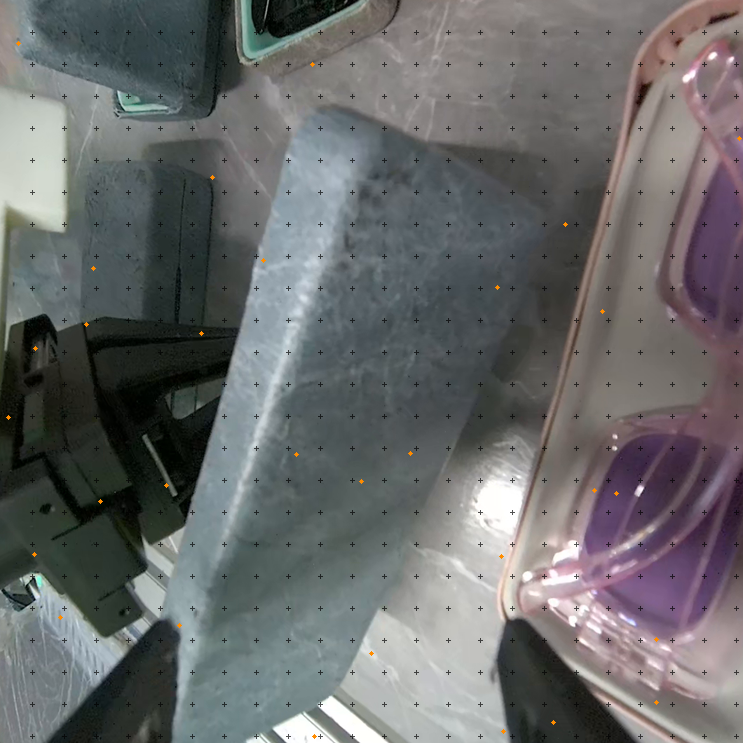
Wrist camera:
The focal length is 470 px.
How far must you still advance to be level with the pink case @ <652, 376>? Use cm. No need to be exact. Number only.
5

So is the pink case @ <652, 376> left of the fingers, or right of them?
right

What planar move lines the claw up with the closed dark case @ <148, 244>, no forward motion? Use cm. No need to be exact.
left by 8, up by 4

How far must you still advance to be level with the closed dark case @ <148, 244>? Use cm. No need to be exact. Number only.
15

